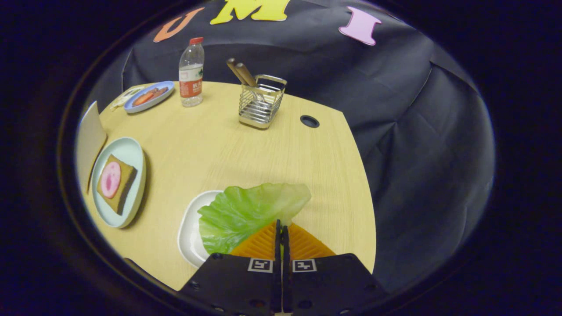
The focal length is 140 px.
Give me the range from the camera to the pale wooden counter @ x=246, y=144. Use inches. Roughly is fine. 10
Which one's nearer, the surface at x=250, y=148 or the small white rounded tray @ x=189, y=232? small white rounded tray @ x=189, y=232
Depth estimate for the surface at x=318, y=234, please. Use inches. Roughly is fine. 7
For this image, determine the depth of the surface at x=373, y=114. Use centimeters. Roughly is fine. 59
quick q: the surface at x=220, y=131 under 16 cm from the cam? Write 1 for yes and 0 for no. 0
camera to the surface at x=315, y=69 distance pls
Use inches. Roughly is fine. 19
